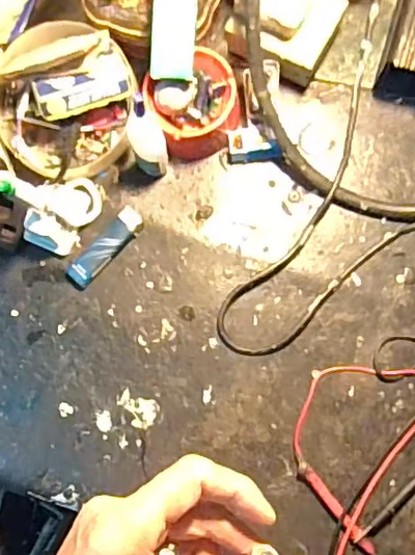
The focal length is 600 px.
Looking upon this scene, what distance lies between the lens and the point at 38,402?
53.4 cm

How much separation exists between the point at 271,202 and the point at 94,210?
0.161m

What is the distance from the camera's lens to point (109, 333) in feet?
1.763

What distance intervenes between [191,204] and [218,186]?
29 mm

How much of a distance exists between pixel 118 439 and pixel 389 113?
0.377 m

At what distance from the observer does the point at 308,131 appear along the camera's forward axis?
55.9 cm

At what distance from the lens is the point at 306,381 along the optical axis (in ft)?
1.743

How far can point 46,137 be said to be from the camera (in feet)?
1.818

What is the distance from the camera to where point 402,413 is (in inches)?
20.70

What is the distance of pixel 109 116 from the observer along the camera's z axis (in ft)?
1.807

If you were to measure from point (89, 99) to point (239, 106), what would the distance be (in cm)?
13.4

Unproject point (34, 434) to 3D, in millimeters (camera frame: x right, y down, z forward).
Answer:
(-157, 143, 532)

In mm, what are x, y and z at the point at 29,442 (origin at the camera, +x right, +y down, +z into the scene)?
(-162, 150, 533)

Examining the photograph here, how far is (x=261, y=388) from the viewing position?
0.530 metres

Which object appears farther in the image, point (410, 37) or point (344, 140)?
point (344, 140)

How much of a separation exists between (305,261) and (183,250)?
0.359 feet

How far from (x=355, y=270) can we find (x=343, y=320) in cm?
4.5

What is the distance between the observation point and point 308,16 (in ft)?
1.694

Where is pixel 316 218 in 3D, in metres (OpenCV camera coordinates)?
(0.095, -0.051, 0.541)
